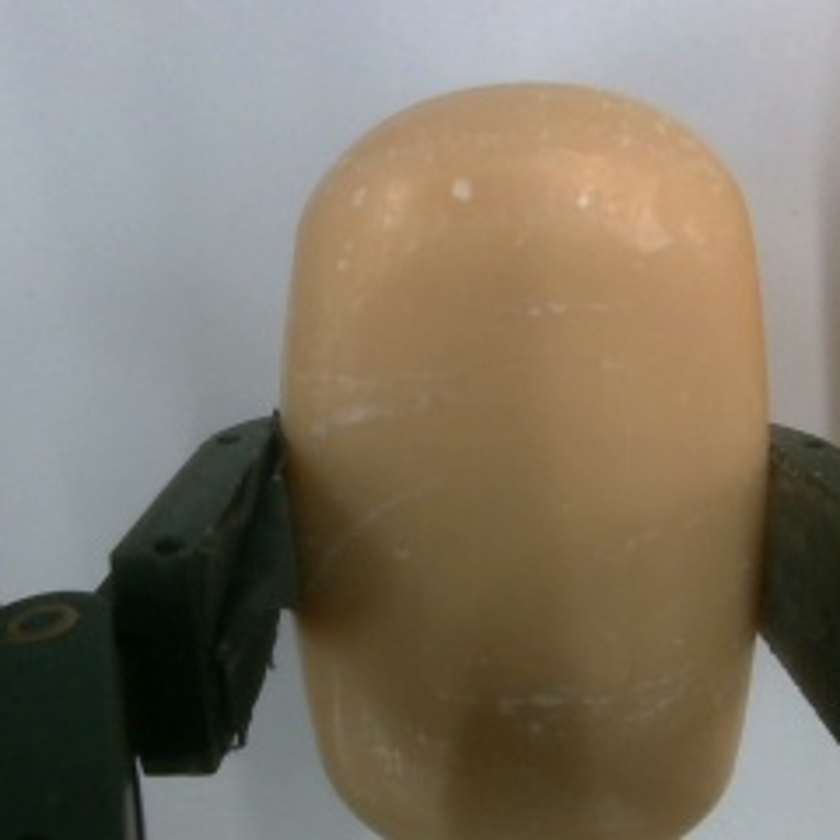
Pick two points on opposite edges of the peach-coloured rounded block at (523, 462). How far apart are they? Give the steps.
True size ≈ 5.1 cm
Edge pixels: (288, 462), (764, 462)
Size in the image = 764 - 288 = 476 px
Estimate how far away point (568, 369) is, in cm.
7.1
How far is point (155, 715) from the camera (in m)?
0.066
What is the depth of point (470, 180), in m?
0.068
